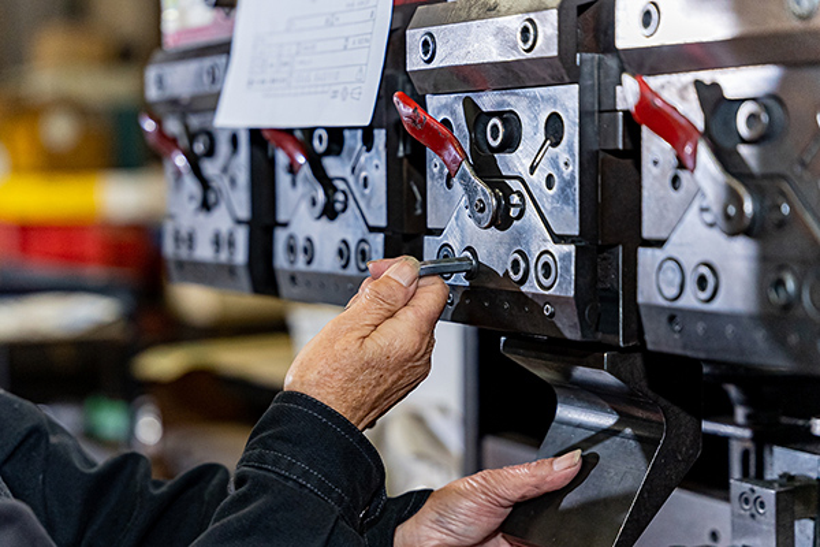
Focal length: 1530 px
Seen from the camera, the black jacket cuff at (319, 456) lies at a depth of 97.3 cm.
